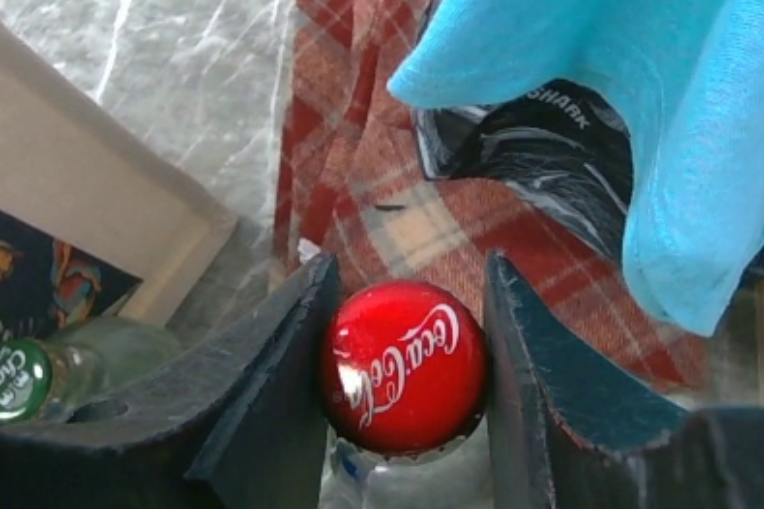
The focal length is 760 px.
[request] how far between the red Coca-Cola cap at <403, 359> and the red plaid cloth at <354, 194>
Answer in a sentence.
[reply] It's about 10.6 in.
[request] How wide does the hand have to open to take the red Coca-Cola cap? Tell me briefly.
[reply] Probably around 1.1 in.
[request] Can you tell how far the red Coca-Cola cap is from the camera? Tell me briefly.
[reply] About 4.6 in from the camera.
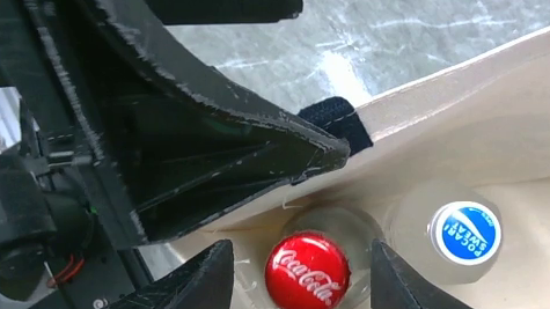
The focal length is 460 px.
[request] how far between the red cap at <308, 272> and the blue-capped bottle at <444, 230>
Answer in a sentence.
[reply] It's about 3.7 in.
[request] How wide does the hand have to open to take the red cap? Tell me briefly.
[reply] Probably around 1.0 in.
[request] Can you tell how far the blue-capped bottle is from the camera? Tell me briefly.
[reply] About 8.3 in from the camera.
